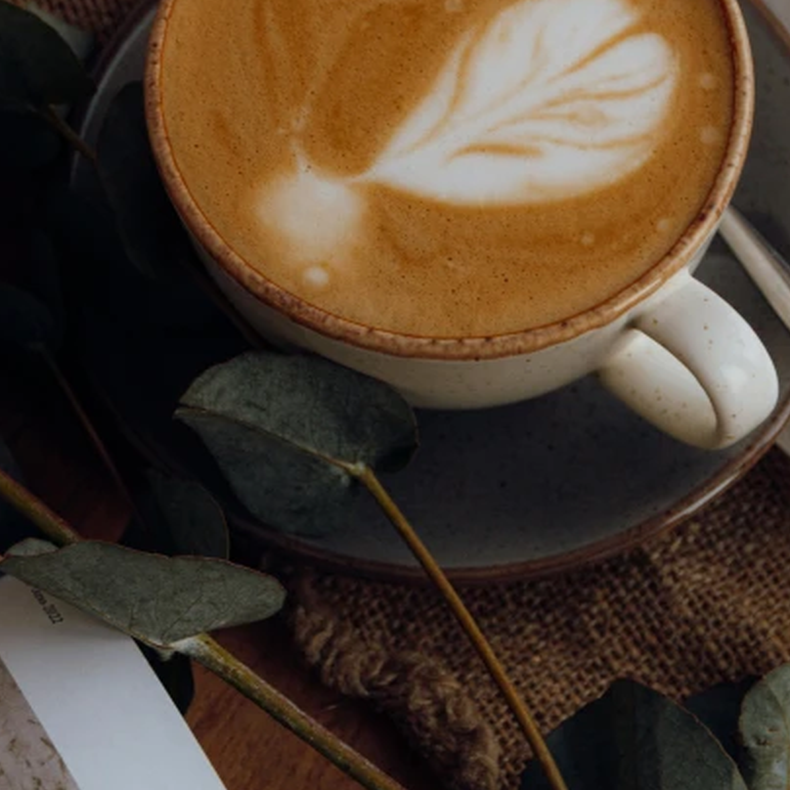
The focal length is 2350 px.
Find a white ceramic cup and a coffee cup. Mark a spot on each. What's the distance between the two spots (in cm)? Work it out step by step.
White ceramic cup: at (611, 337), depth ≈ 41.1 cm
Coffee cup: at (464, 126), depth ≈ 42.2 cm
Gap across the image ≈ 4.6 cm
Depth gap = 42.2 − 41.1 = 1.1 cm
Distance = √(gap across the image² + depth gap²) = √(4.6² + 1.1²) = 4.7 cm
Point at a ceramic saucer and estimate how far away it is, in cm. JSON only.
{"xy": [568, 433], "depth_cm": 44.7}
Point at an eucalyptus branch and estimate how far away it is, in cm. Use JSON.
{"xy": [507, 693], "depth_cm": 39.6}
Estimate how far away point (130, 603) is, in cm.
37.5
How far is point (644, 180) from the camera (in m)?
0.42
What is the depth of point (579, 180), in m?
0.42
